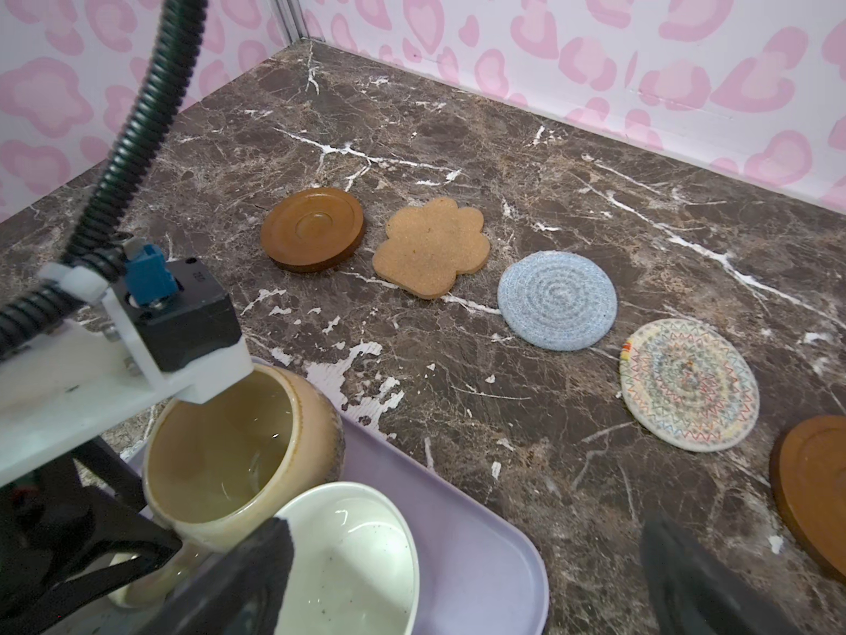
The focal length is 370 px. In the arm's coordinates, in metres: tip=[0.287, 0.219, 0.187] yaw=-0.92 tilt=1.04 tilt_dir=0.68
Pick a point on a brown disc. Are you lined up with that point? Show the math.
Brown disc: pixel (312, 232)
Spot straight below the gripper: (474, 559)
Gap right in the image ≈ -0.166 m
Gap up in the image ≈ 0.285 m
Image right, in the arm's axes = (cos(yaw), sin(yaw)) = (cos(-0.92), sin(-0.92)) = (0.606, -0.796)
Image up, in the arm's axes = (-sin(yaw), cos(yaw)) = (0.796, 0.606)
Move = gap right * image right + gap up * image up = -0.166 * (0.606, -0.796) + 0.285 * (0.796, 0.606) = (0.126, 0.305) m
Goal = tip + move = (0.287, 0.219) + (0.126, 0.305) = (0.413, 0.524) m
Length of the move = sqrt(0.126^2 + 0.305^2) = 0.330 m
Lined up (within 0.02 m)? 0.330 >= 0.02, so no
